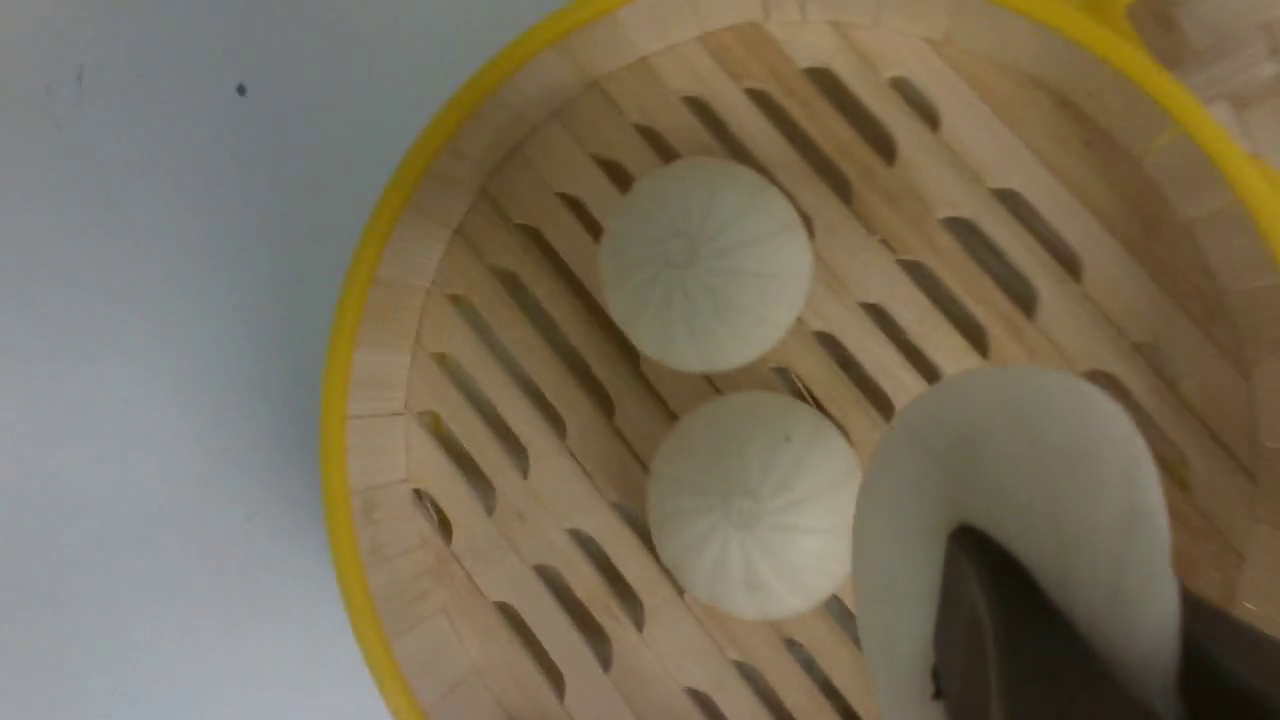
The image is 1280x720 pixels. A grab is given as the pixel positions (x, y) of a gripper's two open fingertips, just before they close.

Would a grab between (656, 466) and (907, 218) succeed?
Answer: No

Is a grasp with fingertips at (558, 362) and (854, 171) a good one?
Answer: Yes

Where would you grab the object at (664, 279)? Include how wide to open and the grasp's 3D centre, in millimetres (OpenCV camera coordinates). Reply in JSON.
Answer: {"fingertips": [[591, 355], [828, 194]], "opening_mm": 72, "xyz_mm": [13, -26, 231]}

